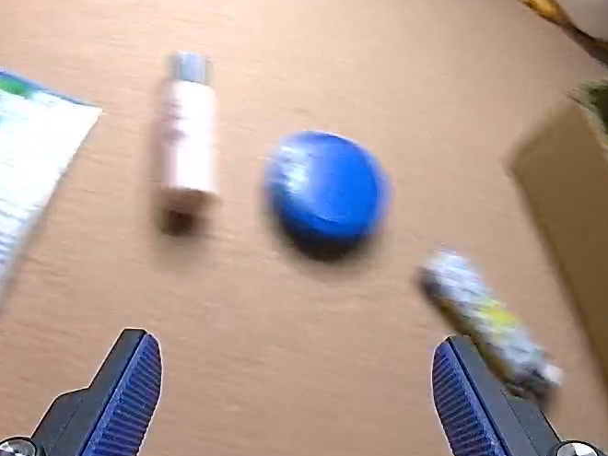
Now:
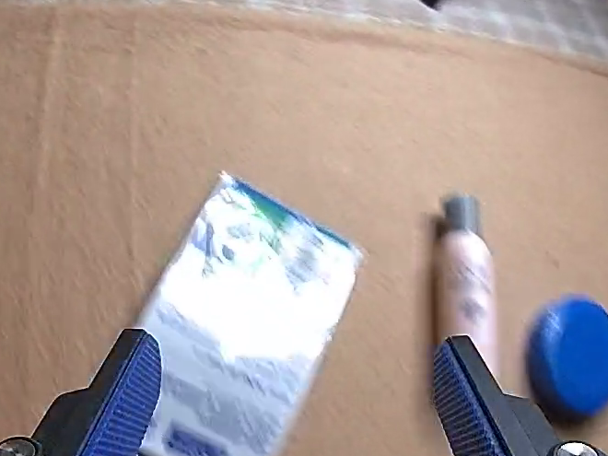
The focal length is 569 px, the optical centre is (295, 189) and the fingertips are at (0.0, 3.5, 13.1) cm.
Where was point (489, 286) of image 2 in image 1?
[204, 121]
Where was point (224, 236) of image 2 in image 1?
out of view
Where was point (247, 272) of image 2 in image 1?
out of view
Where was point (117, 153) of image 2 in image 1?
out of view
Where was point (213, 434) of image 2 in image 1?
out of view
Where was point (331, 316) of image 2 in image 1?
[64, 158]
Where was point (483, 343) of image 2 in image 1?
[191, 165]
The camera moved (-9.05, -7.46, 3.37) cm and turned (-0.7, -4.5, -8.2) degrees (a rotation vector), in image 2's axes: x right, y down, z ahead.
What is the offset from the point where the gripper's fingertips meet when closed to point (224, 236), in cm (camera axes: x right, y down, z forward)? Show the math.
Same point in image 1: out of view, so can't triangulate
Depth by eye ≈ 20.0 cm
Right of the camera = (x - centre x) · depth / focal length = (224 - 295) · 20.0 / 569 = -2.5 cm
Down from the camera = (y - centre y) · depth / focal length = (236 - 189) · 20.0 / 569 = 1.7 cm
From the fingertips = (right, down, depth) - fingertips = (-2.5, 1.7, 20.0) - (0.0, 3.5, 13.1) = (-2.5, -1.8, 6.9) cm
Would closing now pinch that exact spot? no
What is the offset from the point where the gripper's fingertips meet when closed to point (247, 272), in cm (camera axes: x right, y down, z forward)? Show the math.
Same point in image 1: out of view, so can't triangulate
Depth by eye ≈ 19.7 cm
Right of the camera = (x - centre x) · depth / focal length = (247 - 295) · 19.7 / 569 = -1.7 cm
Down from the camera = (y - centre y) · depth / focal length = (272 - 189) · 19.7 / 569 = 2.9 cm
From the fingertips = (right, down, depth) - fingertips = (-1.7, 2.9, 19.7) - (0.0, 3.5, 13.1) = (-1.7, -0.6, 6.6) cm
Would closing now pinch that exact spot? no
